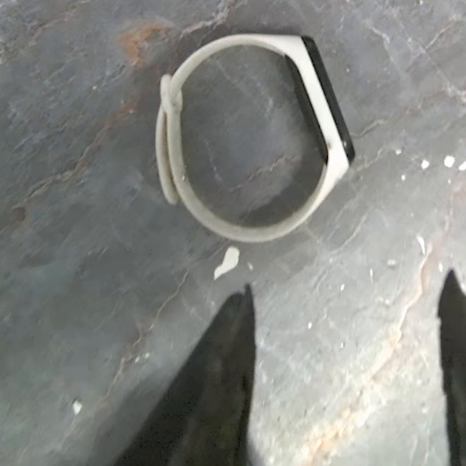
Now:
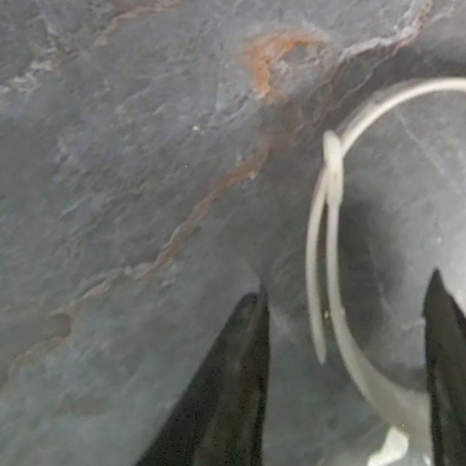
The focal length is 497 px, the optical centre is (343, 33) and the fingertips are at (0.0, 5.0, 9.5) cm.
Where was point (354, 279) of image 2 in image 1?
[197, 164]
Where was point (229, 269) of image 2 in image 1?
[120, 168]
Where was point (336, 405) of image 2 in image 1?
[192, 240]
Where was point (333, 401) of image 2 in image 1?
[190, 238]
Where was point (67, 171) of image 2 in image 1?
[16, 122]
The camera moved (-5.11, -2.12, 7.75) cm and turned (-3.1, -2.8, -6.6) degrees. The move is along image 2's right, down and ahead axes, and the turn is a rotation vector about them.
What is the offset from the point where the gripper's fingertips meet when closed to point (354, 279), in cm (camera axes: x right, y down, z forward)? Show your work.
In image 1: (197, 164)
Lens distortion: small
Corrected for the turn = (197, 164) rotated by (3.1, 2.8, 6.6) degrees = (212, 118)
Disparity in y = 118 - 279 = -161 px
Pixels from centre = 118 - 33 = 85 px
Depth = (focal length × move down - pixels from centre × move ahead) / disparity = (497 × (-2.12) - 85 × 7.75) / (-161) = (-1053.64 - 658.75) / (-161) = -1712.39 / (-161) = 10.6 cm
Right of the camera ≈ 0.2 cm
Down from the camera ≈ 4.9 cm
From the fingertips = (right, down, depth) - fingertips = (0.2, 4.9, 10.6) - (0.0, 5.0, 9.5) = (0.2, -0.1, 1.1) cm
Between the fingers? maybe
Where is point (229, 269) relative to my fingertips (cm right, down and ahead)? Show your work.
In image 1: (120, 168)
Lens distortion: small
Corrected for the turn = (120, 168) rotated by (3.1, 2.8, 6.6) degrees = (139, 113)
Disparity in y = 113 - 269 = -156 px
Pixels from centre = 113 - 33 = 80 px
Depth = (focal length × move down - pixels from centre × move ahead) / disparity = (497 × (-2.12) - 80 × 7.75) / (-156) = (-1053.64 - 620) / (-156) = -1673.64 / (-156) = 10.7 cm
Right of the camera ≈ -2.5 cm
Down from the camera ≈ 4.8 cm
From the fingertips = (right, down, depth) - fingertips = (-2.5, 4.8, 10.7) - (0.0, 5.0, 9.5) = (-2.5, -0.2, 1.2) cm
Between the fingers? maybe
